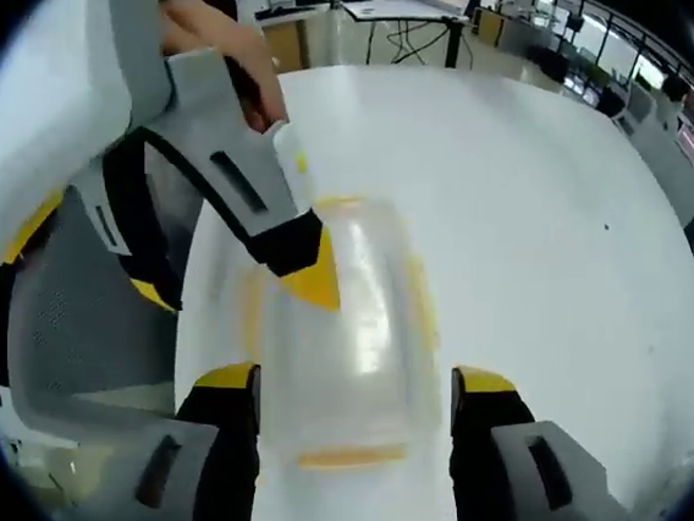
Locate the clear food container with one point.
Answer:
[342,338]

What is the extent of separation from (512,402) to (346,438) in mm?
156

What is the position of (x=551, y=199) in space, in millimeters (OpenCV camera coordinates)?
(293, -85, 279)

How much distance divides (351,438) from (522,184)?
0.369m

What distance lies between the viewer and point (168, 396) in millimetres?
218

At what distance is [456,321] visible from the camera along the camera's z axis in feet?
0.713

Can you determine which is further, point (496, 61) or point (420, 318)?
point (496, 61)

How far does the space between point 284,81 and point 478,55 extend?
355.9 cm

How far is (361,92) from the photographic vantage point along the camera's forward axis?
0.411 meters

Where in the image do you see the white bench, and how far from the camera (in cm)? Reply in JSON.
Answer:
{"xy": [535, 228], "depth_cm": 25.9}

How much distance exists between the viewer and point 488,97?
16.30 inches

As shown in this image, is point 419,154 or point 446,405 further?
point 419,154

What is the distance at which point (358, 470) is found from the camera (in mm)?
163

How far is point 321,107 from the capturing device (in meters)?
0.389

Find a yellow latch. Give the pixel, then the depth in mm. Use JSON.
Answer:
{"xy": [337, 456], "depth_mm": 169}

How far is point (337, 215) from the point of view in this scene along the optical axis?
27.6cm

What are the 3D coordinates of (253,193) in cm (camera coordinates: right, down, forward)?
(-2.9, -2.1, 7.5)

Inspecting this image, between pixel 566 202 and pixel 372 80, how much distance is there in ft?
1.411

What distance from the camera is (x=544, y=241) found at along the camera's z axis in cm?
24.9

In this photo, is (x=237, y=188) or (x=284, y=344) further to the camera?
(x=284, y=344)
